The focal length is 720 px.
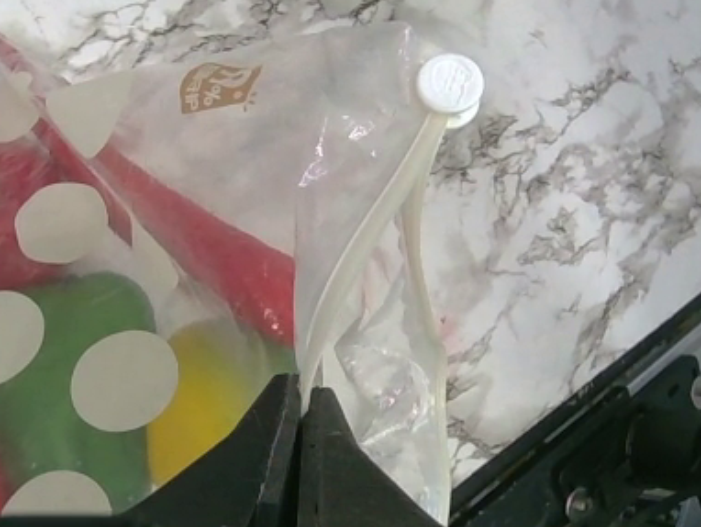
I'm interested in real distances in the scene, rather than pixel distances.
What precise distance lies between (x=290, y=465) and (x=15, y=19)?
0.304m

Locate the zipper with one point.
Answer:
(408, 232)

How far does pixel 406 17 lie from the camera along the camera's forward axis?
461 millimetres

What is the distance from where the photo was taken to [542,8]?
537mm

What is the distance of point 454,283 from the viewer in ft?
1.563

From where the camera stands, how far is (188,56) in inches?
14.75

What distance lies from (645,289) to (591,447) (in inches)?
5.71

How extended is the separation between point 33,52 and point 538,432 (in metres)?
0.404

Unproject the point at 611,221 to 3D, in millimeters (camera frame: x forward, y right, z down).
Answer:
(577, 206, -33)

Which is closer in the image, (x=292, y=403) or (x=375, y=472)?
(x=375, y=472)

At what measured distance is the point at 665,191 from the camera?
62.0 centimetres

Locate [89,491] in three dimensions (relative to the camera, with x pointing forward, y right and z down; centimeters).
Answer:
(16.4, -6.2, 5.4)

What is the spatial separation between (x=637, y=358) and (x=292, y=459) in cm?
55.3

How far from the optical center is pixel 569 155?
1.800 feet

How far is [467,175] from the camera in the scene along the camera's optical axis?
487mm

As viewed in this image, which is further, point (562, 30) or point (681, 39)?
point (681, 39)

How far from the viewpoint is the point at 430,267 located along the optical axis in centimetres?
46.5

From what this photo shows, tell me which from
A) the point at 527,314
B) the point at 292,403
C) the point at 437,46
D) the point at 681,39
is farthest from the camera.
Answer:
the point at 681,39
